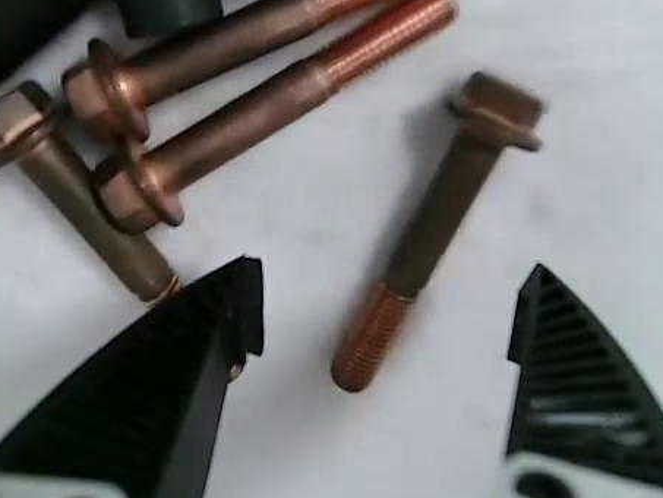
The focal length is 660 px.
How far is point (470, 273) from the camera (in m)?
0.143
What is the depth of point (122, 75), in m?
0.117
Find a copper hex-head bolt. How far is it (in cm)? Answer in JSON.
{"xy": [498, 114], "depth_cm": 12.3}
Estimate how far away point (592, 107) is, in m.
0.133
